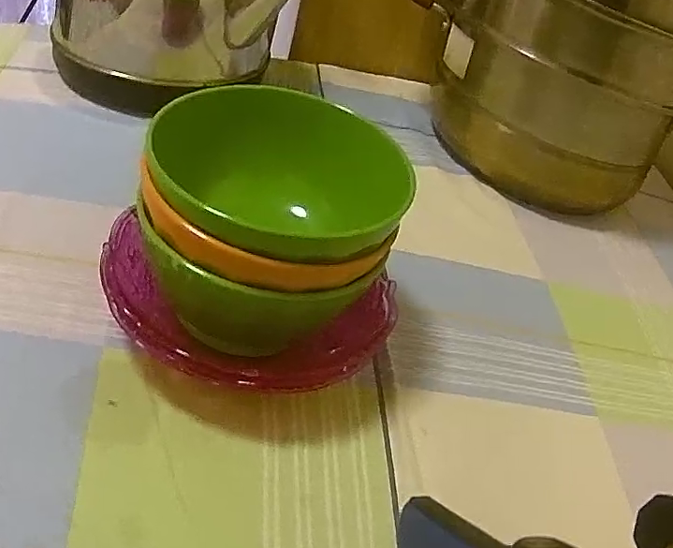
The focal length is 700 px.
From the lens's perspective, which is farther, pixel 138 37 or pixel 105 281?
pixel 138 37

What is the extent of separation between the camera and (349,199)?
438 millimetres

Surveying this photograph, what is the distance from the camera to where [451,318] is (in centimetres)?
53.0

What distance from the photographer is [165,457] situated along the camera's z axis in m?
0.368

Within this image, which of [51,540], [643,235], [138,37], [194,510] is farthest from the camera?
[643,235]

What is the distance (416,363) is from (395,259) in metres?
0.113

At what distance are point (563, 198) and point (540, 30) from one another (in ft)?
0.547

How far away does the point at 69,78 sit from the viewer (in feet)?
2.098

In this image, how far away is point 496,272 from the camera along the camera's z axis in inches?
23.34

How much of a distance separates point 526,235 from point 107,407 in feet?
1.403

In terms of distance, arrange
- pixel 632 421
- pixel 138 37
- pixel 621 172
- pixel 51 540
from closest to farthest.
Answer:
pixel 51 540 → pixel 632 421 → pixel 138 37 → pixel 621 172

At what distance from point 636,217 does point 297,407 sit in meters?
0.520

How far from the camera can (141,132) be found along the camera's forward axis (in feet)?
2.036

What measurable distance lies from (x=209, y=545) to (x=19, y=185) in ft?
1.100

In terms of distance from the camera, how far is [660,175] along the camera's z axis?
867 millimetres

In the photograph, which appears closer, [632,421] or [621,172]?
[632,421]

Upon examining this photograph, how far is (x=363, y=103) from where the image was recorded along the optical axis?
776 mm

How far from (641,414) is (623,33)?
1.056 feet

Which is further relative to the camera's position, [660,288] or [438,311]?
[660,288]

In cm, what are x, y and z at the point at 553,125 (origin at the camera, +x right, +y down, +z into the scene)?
(20.7, -13.9, 62.7)

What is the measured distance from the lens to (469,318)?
53.5 cm

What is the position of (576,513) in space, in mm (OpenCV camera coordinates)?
(160, 147, 414)

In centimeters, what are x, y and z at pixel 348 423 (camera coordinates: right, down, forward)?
(0.9, 9.1, 42.5)
